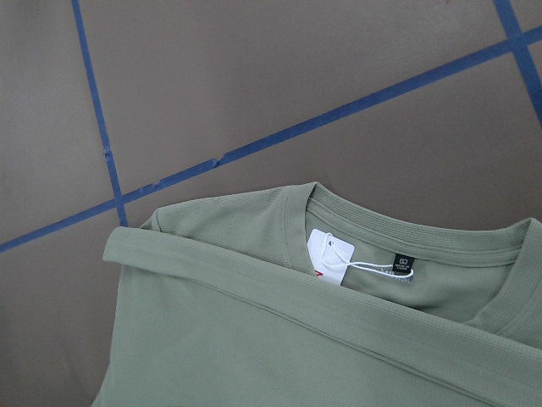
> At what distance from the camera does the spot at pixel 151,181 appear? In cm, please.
40.9 cm
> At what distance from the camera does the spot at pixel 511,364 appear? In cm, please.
27.8 cm
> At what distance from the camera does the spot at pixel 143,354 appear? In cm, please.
40.4 cm
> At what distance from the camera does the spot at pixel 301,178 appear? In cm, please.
34.7 cm
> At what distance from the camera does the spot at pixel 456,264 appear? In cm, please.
29.8 cm
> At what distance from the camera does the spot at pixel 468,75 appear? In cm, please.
30.0 cm
